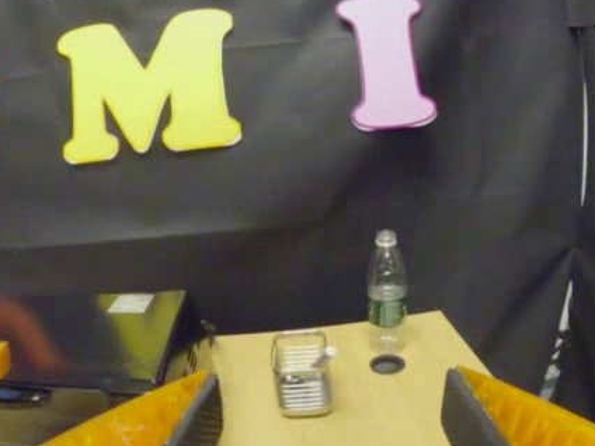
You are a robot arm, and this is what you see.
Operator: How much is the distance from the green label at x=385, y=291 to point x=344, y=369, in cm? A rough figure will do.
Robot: about 15 centimeters
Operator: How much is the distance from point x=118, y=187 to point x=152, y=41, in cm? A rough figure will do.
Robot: about 32 centimeters
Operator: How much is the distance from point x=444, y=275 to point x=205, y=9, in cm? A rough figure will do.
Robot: about 78 centimeters
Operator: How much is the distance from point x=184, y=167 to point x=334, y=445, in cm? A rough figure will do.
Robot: about 59 centimeters
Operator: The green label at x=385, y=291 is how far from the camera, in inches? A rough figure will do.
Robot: about 26 inches
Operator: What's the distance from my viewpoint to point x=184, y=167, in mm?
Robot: about 806 millimeters
